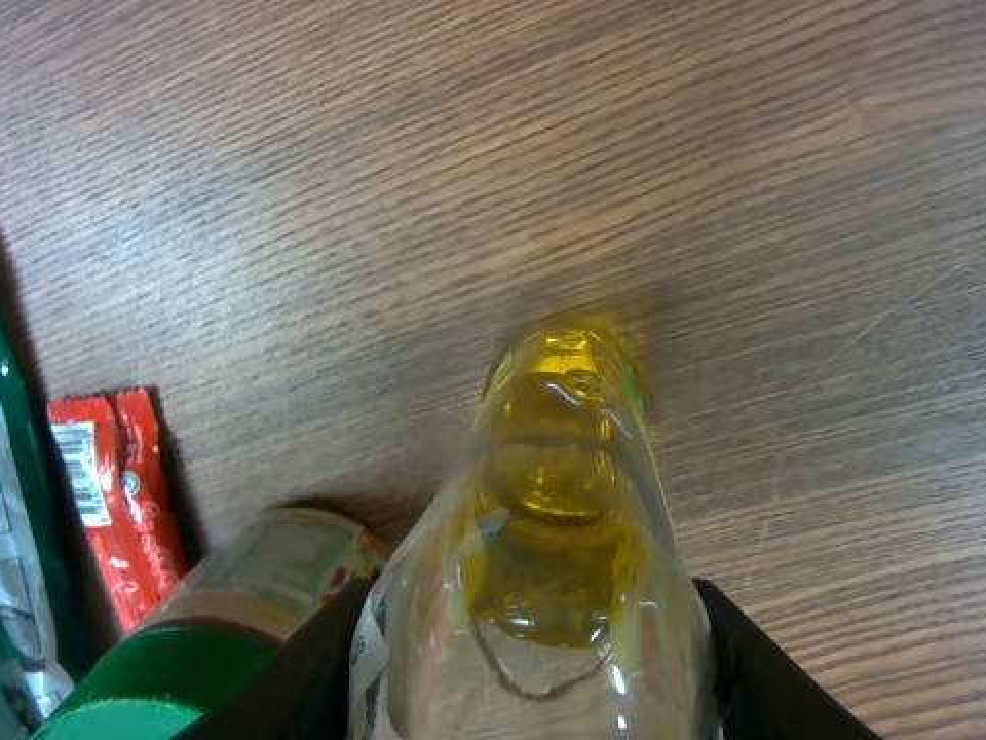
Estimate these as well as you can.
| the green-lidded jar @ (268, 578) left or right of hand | left |
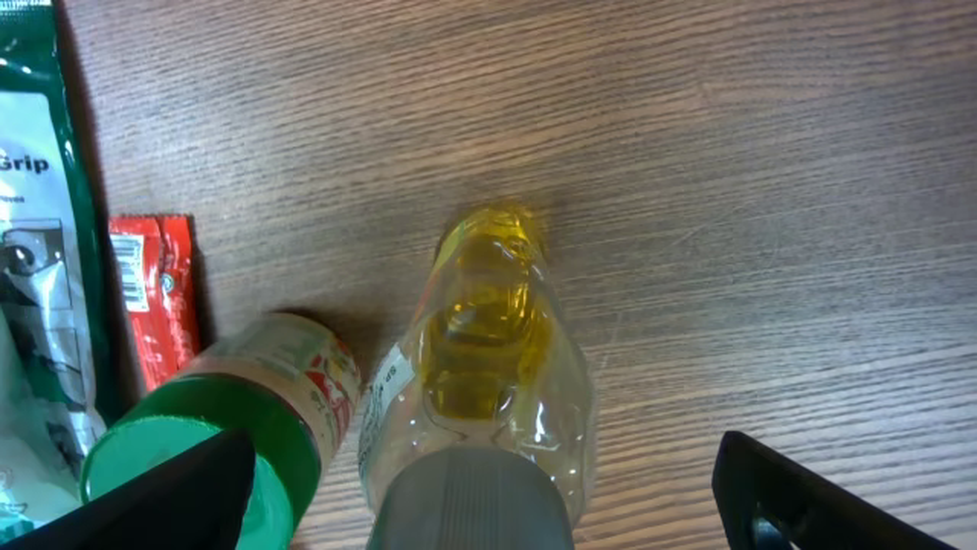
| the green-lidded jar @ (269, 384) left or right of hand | left |
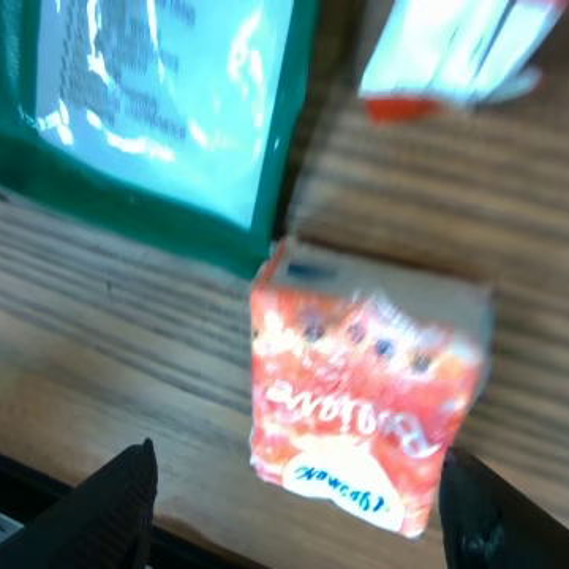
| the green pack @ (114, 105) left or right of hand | left |
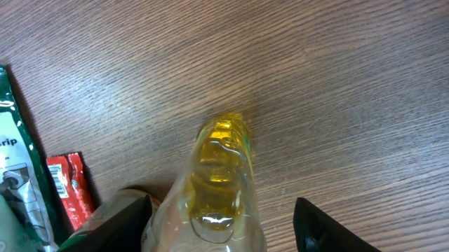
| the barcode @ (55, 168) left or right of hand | left |
